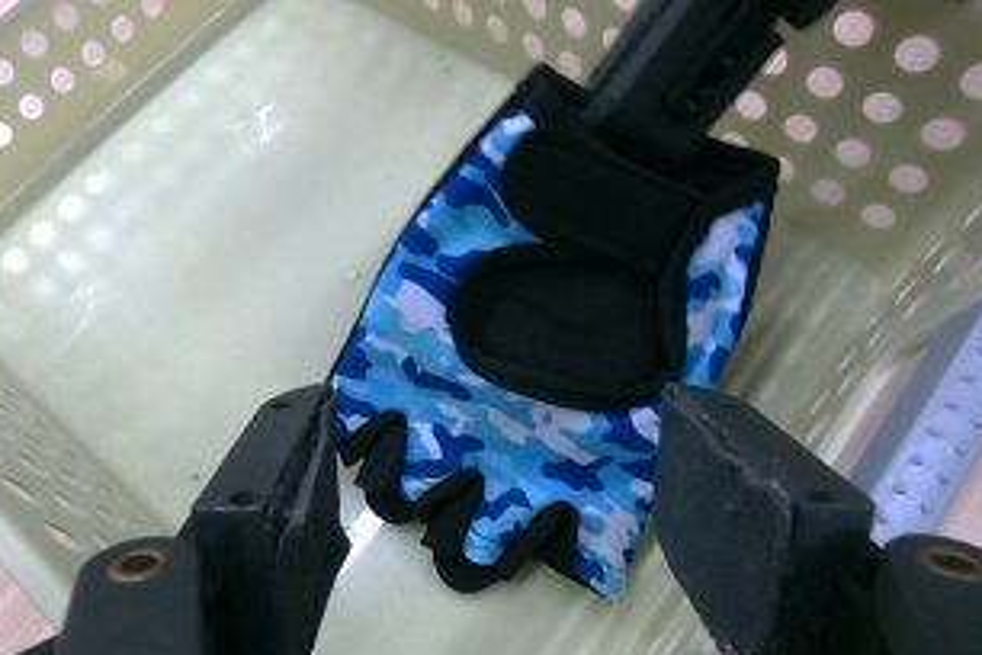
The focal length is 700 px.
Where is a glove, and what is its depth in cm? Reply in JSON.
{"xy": [559, 296], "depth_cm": 16.2}
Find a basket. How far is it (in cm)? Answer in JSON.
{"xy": [91, 200], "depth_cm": 25.4}
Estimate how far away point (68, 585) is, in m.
0.122
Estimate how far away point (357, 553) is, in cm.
19.6
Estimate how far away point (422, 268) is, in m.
0.166
